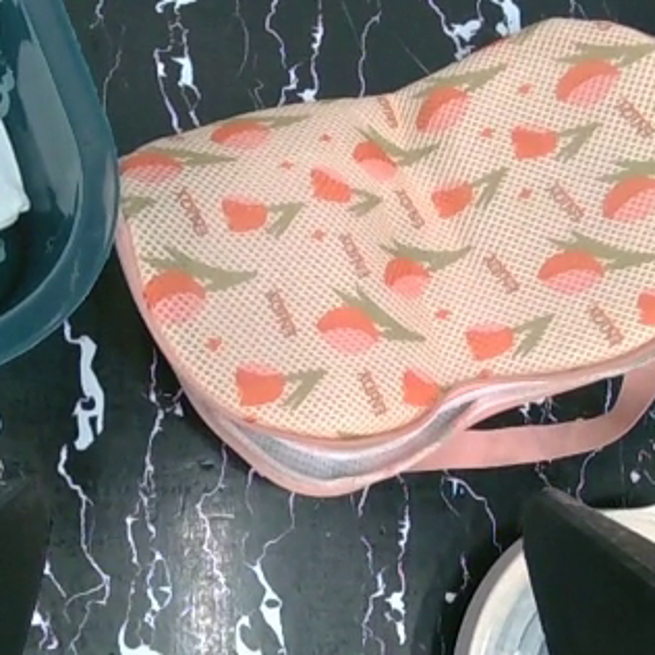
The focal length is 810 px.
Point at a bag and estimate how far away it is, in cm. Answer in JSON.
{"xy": [363, 276], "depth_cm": 37.7}
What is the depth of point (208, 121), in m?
0.40
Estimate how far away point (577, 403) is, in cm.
45.8
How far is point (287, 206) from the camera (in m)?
0.37
